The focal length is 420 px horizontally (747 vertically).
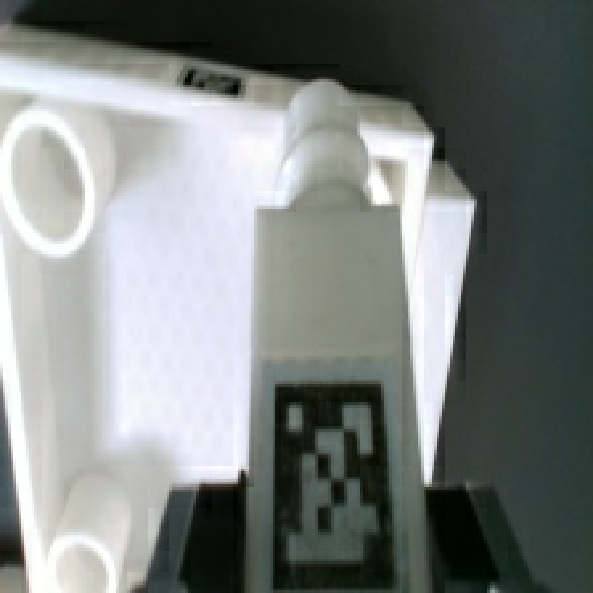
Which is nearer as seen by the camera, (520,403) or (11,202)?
(11,202)

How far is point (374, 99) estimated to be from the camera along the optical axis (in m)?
0.17

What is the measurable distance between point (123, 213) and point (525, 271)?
184 millimetres

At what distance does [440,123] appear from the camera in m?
0.18

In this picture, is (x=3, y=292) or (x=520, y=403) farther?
(x=520, y=403)

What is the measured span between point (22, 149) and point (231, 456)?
4.70 inches

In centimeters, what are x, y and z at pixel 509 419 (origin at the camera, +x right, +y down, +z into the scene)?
(11.0, 3.8, 22.2)

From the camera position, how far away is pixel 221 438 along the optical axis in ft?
0.69

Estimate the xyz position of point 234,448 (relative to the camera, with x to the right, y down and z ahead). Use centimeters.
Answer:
(-3.4, 4.5, 21.3)

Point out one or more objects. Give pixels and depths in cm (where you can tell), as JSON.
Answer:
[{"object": "held leg", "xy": [332, 345]}, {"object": "tabletop", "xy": [528, 279], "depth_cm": 20.1}]

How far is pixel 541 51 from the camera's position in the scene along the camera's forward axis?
0.568 ft

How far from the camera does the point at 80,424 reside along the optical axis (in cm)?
20.3

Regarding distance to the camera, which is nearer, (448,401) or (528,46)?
(528,46)

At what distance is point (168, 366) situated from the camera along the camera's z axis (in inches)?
7.83

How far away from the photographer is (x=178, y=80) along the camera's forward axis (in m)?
0.15

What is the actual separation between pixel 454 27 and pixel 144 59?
0.398ft

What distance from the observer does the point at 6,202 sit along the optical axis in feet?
0.56

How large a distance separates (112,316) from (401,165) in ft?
0.43
